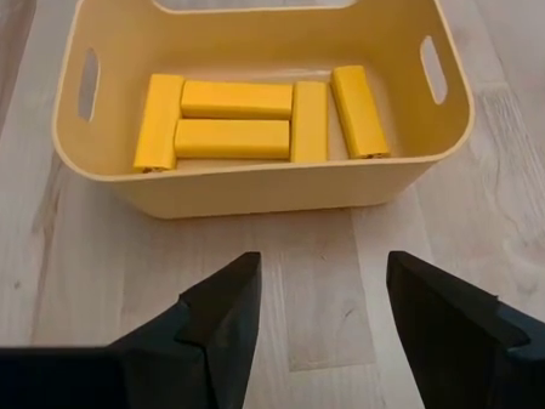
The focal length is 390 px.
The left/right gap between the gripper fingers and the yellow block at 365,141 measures 3.8 centimeters right.
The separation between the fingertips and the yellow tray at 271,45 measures 21.2 centimeters.
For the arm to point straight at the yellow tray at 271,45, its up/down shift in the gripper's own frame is 6.0 centimeters up.
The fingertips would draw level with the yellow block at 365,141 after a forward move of 15.4 centimeters.
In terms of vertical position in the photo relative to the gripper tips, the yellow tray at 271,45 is further up.
